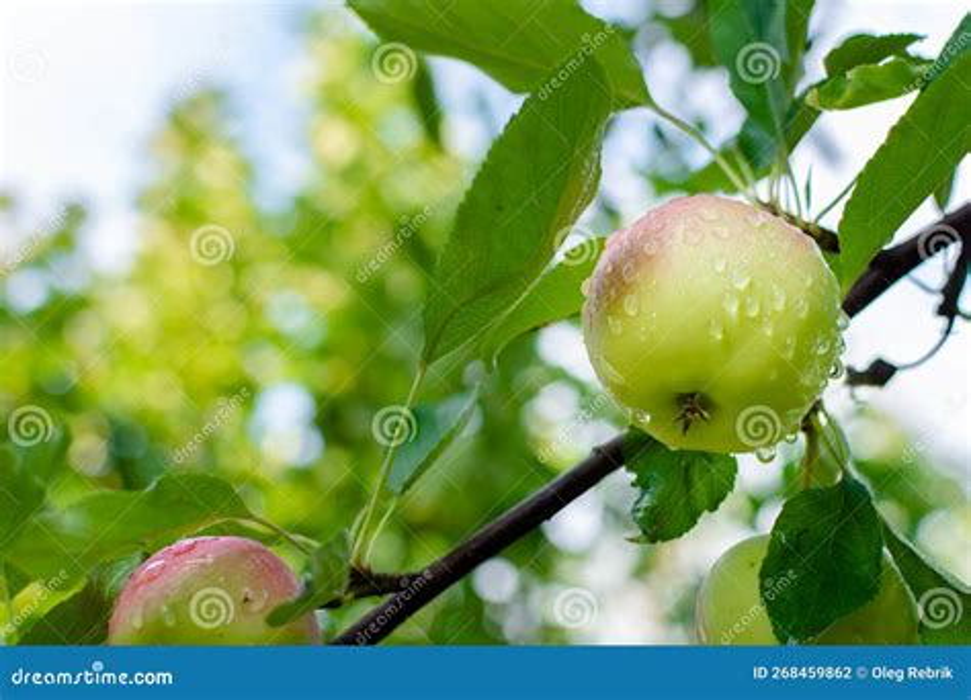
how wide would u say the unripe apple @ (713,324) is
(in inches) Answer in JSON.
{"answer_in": 2.3}
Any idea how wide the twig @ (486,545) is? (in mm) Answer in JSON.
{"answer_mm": 7}
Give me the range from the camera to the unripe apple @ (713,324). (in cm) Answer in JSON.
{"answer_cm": 42.4}
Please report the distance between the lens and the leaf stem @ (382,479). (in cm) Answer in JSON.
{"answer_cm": 46.8}
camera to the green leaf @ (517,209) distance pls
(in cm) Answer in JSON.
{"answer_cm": 42.2}
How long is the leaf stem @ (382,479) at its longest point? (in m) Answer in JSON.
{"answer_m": 0.052}
